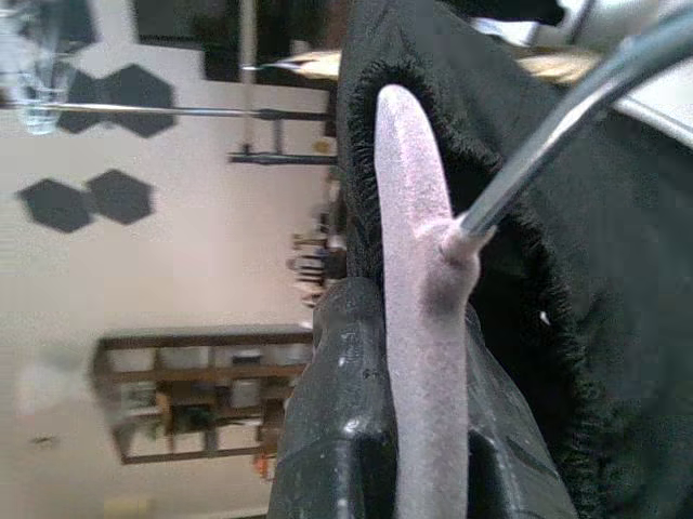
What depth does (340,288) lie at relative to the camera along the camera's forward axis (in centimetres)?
7.4

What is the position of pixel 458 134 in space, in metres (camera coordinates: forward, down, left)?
(0.078, -0.024, -0.020)

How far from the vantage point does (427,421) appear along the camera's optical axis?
0.054 metres

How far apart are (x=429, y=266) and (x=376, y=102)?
0.037 m

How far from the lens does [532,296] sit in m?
0.082

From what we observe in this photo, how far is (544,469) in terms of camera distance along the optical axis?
5.2 centimetres

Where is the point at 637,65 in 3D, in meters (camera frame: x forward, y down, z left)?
(0.037, -0.018, -0.025)

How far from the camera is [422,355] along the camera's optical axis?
56mm

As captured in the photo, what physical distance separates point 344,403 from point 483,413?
0.058 feet

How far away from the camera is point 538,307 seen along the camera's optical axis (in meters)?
0.082

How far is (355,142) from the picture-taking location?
0.249 ft

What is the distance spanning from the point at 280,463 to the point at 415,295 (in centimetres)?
2.8

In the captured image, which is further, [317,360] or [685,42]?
[317,360]

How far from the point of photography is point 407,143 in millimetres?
61

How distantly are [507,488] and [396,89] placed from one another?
0.059 m

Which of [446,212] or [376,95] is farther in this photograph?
[376,95]

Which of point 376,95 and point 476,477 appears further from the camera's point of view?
point 376,95

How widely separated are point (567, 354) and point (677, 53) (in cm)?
5.6

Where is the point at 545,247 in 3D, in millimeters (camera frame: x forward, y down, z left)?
(81, -4, -37)

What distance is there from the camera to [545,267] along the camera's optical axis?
0.265ft
